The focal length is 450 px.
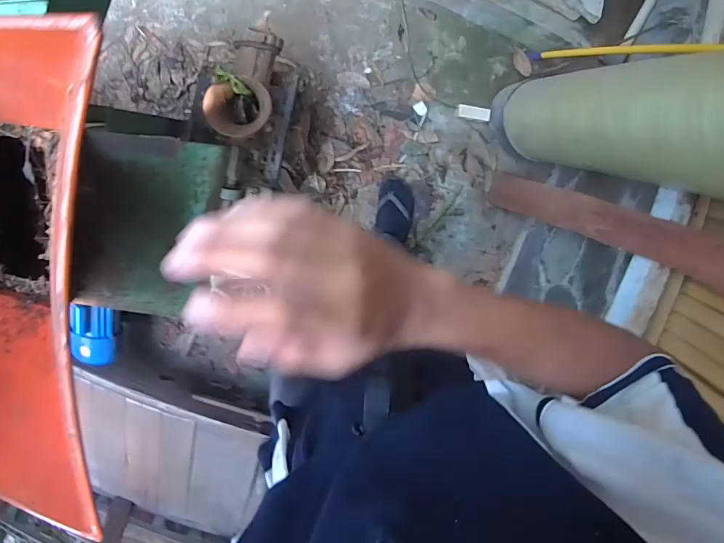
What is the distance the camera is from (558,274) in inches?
45.43

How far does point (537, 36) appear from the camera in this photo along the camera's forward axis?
1.156 metres

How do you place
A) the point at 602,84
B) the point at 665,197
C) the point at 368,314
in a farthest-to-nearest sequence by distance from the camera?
the point at 665,197
the point at 602,84
the point at 368,314

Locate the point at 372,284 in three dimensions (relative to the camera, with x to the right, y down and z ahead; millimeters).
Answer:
(6, 7, 258)

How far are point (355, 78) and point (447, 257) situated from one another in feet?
2.146

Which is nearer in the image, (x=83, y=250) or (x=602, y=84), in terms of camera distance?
(x=83, y=250)

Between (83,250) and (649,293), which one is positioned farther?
(649,293)

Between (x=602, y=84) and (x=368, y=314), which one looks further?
(x=602, y=84)

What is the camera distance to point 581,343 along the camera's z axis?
12.99 inches

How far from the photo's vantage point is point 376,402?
1.309 feet

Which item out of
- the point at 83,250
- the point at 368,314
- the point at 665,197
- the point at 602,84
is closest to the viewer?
the point at 368,314

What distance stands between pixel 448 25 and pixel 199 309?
4.484ft

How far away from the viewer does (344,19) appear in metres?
1.231

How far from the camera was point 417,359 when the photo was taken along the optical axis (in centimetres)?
47.9

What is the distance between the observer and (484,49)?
128.3 cm

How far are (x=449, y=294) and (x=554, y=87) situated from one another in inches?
31.23

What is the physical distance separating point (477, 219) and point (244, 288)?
4.361ft

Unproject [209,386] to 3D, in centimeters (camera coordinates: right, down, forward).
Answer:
(-54.7, 41.4, 150.1)

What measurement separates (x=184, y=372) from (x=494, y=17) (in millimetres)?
1554

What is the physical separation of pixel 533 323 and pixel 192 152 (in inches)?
14.49

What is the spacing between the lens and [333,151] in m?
1.305

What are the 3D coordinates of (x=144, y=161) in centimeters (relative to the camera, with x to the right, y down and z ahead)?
(-23.0, -11.2, 42.2)

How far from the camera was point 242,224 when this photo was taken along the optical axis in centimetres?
23.6
